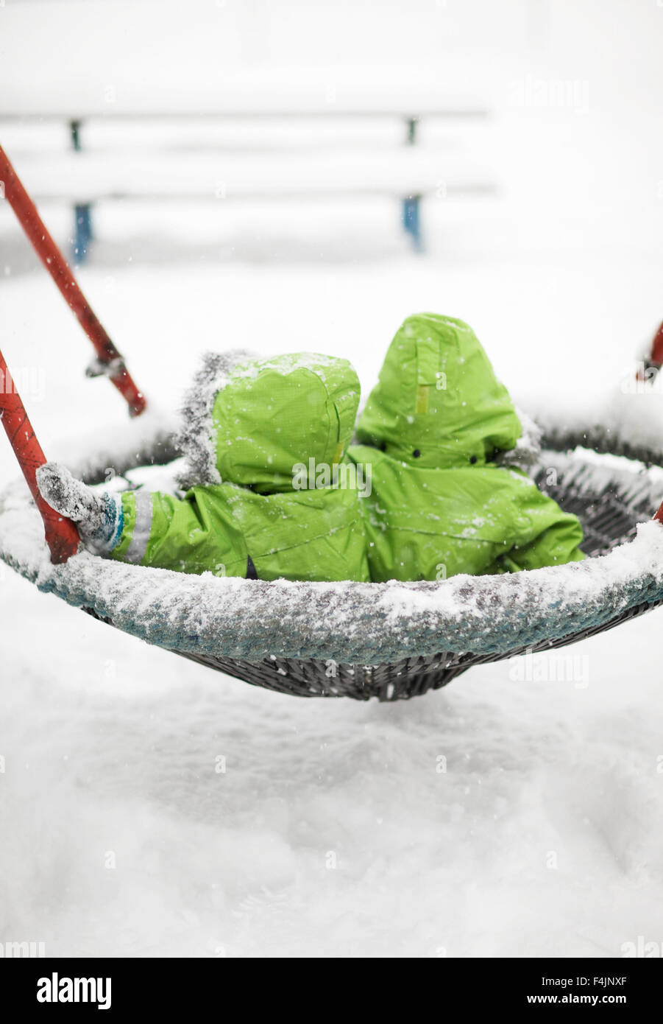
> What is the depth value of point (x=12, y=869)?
Roughly 211.9 centimeters.
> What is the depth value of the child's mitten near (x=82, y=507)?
Roughly 185.0 centimeters.
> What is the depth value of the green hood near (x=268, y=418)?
Roughly 203.7 centimeters.
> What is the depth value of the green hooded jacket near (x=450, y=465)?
Roughly 222.0 centimeters.
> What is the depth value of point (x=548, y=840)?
Roughly 219.2 centimeters.
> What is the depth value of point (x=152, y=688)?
Roughly 267.8 centimeters.
